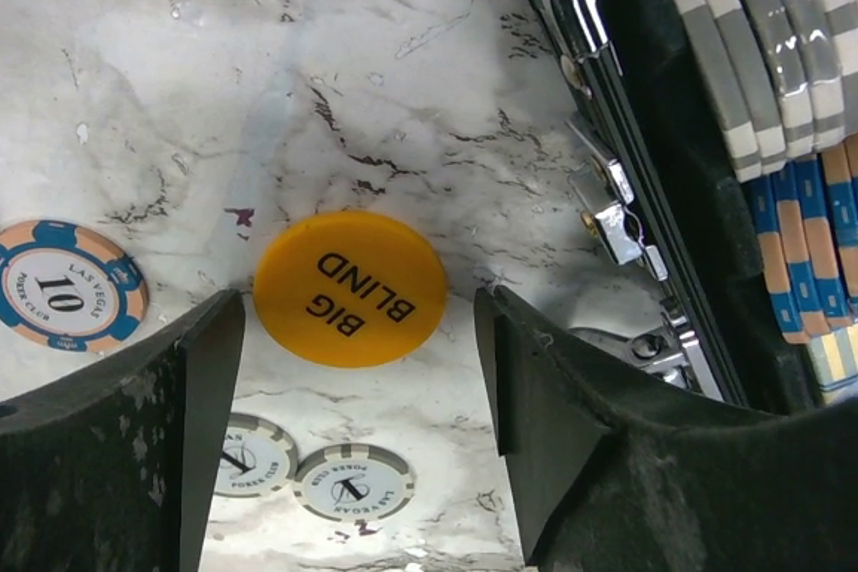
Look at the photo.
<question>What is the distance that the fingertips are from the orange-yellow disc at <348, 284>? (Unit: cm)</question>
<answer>Around 0.7 cm.</answer>
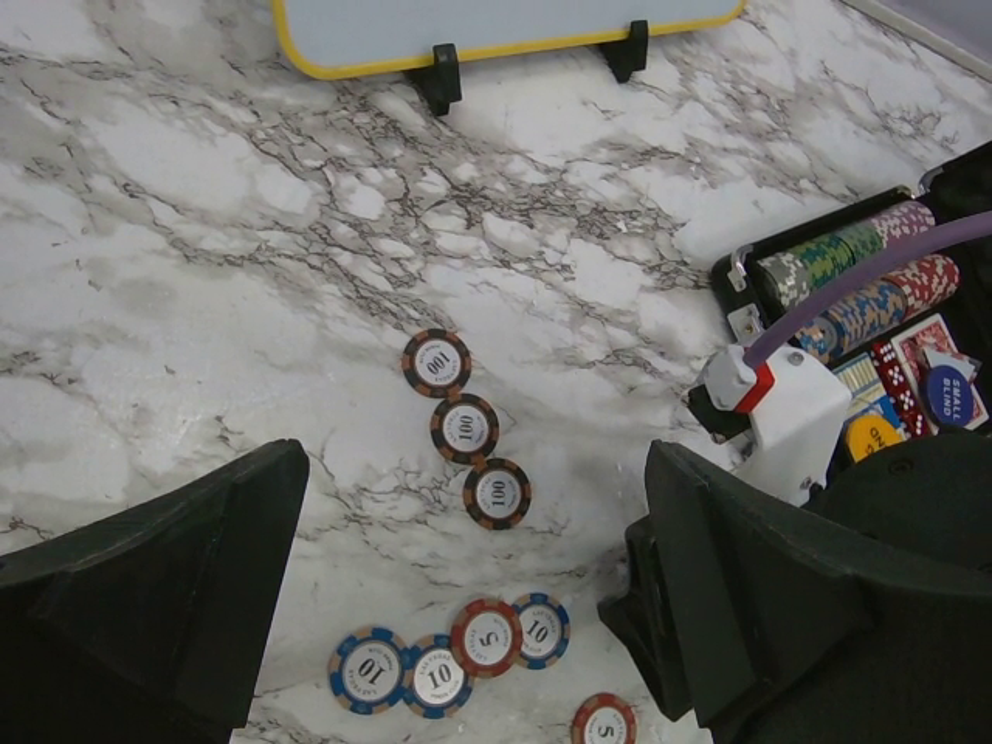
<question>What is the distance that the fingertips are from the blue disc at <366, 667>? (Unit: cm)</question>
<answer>Around 20.4 cm.</answer>
